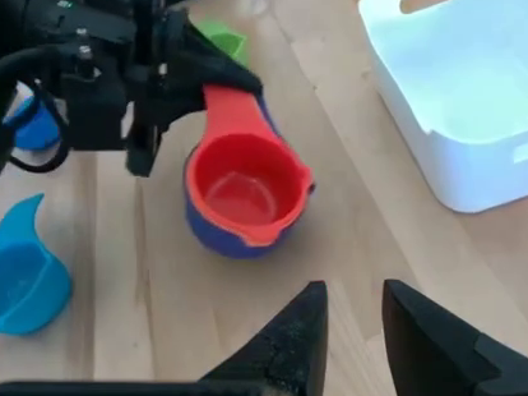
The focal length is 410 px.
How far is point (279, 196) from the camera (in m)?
0.283
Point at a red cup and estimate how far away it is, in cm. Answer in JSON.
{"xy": [241, 185], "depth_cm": 28.6}
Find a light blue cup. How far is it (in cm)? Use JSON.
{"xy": [15, 281], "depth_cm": 32.9}
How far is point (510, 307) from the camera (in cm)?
24.6
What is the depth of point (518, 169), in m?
0.251
